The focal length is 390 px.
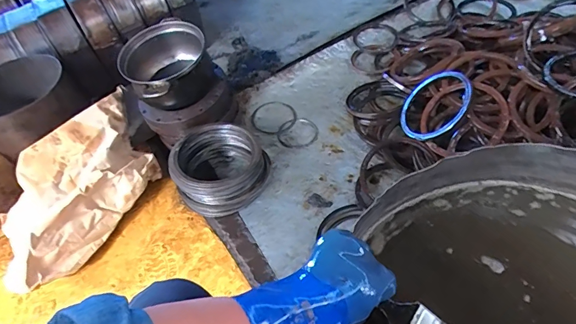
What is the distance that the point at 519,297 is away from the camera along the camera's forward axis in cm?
53.8

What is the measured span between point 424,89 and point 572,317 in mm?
693

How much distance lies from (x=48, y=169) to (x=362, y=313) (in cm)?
98.9

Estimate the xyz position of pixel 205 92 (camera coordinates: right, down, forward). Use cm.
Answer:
(-24.3, -20.5, 114.8)

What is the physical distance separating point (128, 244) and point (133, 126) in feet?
1.62

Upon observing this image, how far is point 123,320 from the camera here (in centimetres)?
27.8

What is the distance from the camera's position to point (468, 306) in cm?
54.0

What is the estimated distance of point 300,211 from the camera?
0.99m

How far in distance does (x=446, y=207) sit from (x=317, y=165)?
20.00 inches

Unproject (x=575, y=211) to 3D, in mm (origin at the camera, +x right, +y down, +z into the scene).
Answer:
(448, 77, 605)

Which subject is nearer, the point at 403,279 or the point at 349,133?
the point at 403,279

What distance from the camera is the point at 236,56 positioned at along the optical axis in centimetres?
150.6

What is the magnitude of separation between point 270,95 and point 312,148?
28.3 cm

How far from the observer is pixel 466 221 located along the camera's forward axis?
2.013ft

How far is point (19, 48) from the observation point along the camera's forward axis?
183.1 cm

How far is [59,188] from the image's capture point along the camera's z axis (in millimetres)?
974

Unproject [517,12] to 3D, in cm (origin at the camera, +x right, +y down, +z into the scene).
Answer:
(85.4, -55.8, 144.6)

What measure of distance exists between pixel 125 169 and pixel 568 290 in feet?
3.18

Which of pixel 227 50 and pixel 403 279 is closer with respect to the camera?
pixel 403 279

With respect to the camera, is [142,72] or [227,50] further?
[227,50]

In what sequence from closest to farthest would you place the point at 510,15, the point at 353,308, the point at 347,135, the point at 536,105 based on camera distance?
the point at 353,308, the point at 536,105, the point at 347,135, the point at 510,15

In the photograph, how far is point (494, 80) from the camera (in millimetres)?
1009

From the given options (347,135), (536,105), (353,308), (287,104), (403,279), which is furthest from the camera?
(287,104)
